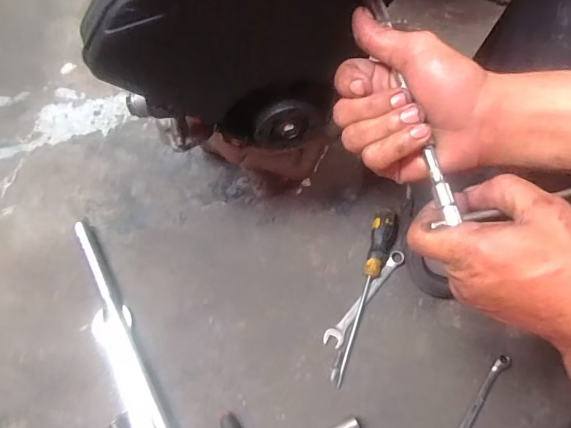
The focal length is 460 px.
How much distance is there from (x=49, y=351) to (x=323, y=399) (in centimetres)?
34.7

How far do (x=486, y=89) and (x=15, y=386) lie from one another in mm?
601

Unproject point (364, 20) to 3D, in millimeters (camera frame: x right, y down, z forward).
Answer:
(57, -139, 328)

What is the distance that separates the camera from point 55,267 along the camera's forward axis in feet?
2.03

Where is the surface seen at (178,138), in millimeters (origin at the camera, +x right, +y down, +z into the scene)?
(-109, -77, 470)

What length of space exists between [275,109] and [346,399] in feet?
1.18

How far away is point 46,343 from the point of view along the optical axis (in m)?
0.57

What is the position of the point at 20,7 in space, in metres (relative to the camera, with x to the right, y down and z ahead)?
(-0.504, -0.394, 0.872)

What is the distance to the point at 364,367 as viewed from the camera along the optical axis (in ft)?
1.91

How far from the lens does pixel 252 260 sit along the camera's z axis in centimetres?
64.0

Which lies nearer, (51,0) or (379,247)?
(379,247)

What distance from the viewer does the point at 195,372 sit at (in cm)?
57.3

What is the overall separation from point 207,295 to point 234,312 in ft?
0.14

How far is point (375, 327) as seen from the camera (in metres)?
0.61

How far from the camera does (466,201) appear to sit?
0.983ft

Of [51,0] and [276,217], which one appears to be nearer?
[276,217]

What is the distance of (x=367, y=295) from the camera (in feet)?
2.05

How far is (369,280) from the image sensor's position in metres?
0.63

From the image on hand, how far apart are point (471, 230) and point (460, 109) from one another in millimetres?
80

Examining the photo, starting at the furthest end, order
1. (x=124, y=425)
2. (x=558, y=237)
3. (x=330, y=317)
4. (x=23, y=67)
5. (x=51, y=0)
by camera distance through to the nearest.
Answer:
(x=51, y=0)
(x=23, y=67)
(x=330, y=317)
(x=124, y=425)
(x=558, y=237)

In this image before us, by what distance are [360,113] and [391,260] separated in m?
0.36

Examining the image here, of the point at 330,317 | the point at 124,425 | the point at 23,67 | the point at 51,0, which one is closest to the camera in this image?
the point at 124,425

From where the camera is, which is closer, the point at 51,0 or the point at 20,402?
the point at 20,402
